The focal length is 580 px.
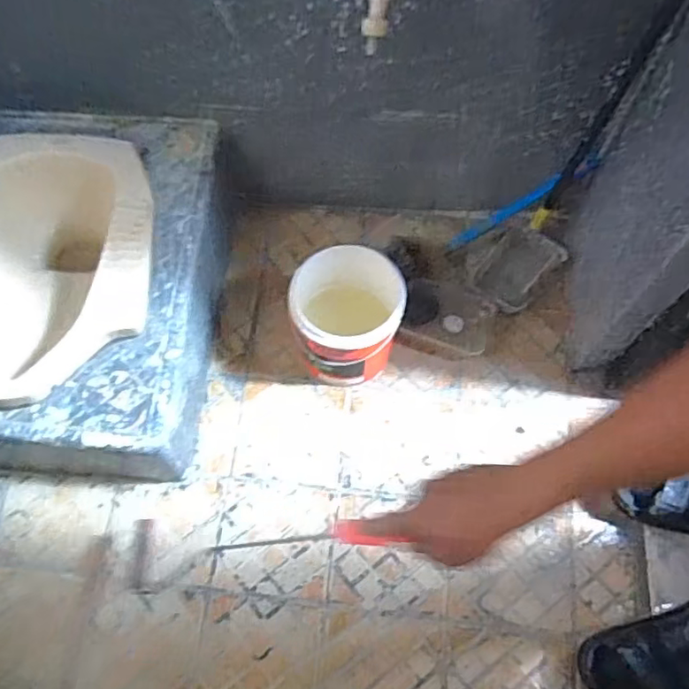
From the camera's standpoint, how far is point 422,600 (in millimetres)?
906

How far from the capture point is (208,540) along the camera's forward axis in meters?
0.94

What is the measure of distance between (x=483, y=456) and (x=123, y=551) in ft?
2.12

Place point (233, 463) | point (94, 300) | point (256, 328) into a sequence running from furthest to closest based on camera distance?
point (256, 328) → point (233, 463) → point (94, 300)

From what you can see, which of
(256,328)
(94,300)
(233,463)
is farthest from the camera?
(256,328)

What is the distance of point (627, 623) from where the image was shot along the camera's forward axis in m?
0.87

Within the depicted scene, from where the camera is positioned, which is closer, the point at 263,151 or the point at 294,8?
the point at 294,8

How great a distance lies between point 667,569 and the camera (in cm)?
89.6

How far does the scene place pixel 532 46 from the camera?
0.96m

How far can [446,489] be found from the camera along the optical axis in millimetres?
487

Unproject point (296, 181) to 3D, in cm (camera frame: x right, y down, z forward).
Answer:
(-9.9, -30.5, 119.2)

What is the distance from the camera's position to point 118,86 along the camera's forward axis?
1.05m

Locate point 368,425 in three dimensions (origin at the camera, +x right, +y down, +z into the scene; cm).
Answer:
(4.0, 15.2, 104.2)

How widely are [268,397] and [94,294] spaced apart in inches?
13.83

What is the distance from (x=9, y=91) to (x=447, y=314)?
0.87 meters

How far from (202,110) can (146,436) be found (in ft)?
1.95

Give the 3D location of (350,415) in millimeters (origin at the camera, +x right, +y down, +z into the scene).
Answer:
(8, 134, 1047)

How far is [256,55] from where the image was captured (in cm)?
97.3

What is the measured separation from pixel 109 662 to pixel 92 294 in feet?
1.91

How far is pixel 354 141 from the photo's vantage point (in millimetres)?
1097

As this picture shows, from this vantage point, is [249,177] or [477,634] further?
[249,177]

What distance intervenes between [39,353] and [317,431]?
1.558 ft

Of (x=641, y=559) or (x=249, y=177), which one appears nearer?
(x=641, y=559)
